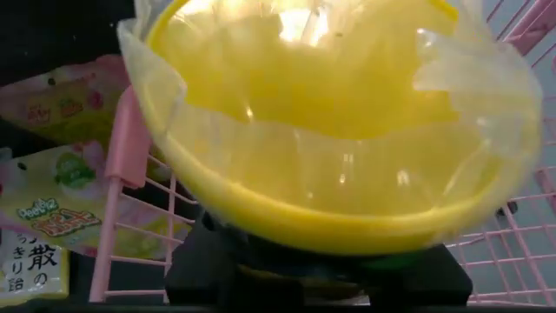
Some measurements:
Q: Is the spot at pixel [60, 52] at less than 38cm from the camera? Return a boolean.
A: true
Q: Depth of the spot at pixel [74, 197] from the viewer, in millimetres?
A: Depth: 260mm.
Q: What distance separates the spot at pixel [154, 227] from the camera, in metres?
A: I'd estimate 0.330m.
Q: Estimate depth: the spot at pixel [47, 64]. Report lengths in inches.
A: Depth: 11.0in.
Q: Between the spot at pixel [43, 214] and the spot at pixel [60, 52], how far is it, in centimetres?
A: ~15.6cm
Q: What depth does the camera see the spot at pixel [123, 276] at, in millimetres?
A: Looks like 392mm.
